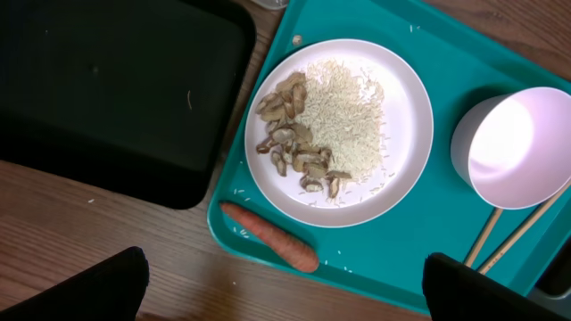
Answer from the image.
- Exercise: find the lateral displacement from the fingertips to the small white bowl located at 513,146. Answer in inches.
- For the small white bowl located at 513,146: 9.9 in to the right.
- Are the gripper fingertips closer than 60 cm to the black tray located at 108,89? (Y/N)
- Y
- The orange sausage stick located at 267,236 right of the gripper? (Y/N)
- N
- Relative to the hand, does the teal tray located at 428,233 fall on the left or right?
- Hmm, right.
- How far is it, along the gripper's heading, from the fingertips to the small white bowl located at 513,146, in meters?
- That'd be 0.223 m.
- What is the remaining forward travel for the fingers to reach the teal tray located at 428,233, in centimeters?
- Close to 20.2 cm.
